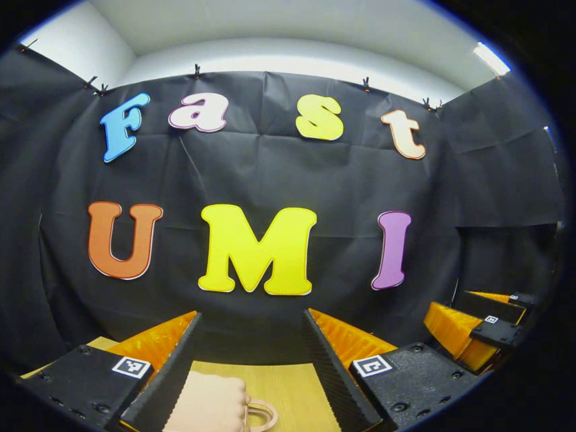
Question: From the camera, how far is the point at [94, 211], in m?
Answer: Around 0.506 m.

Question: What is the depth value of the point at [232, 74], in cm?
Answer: Around 66.4 cm.

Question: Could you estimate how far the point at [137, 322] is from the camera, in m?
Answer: Around 0.484 m.

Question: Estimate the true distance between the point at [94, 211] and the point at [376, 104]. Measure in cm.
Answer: Around 120.1 cm.

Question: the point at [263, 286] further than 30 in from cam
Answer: No.

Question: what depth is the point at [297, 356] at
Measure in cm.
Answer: Around 56.6 cm.

